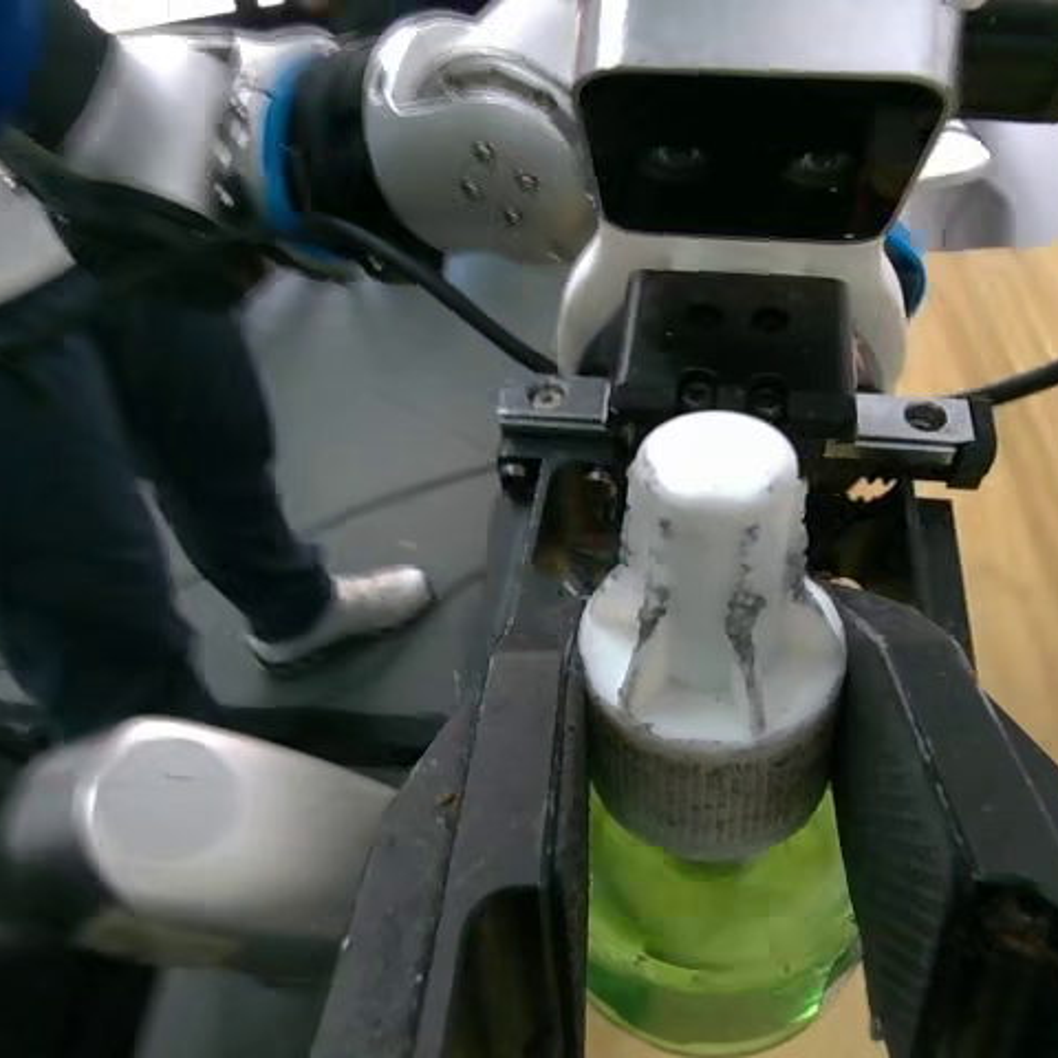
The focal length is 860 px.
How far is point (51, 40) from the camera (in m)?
0.219
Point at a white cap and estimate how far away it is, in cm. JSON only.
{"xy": [708, 638], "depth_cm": 7.5}
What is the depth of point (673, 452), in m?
0.076
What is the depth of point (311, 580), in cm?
102.4
